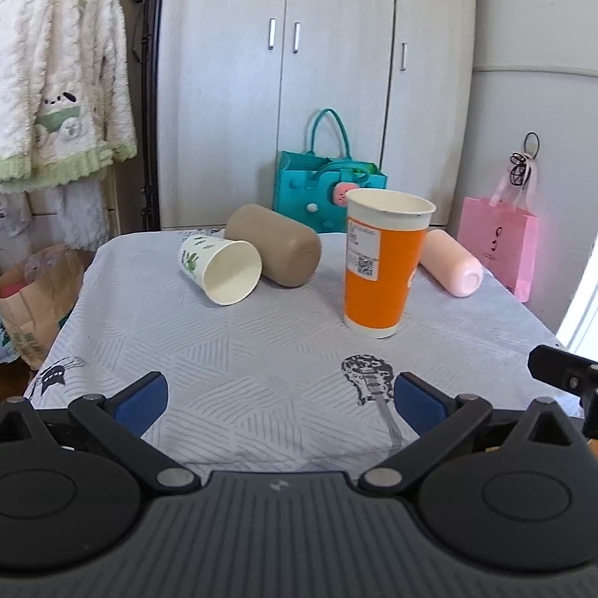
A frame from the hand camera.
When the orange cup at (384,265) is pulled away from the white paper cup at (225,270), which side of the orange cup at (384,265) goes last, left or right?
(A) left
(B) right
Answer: (A)
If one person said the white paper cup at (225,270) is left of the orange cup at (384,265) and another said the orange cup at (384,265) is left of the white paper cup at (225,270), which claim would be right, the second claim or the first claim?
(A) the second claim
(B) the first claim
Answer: (B)
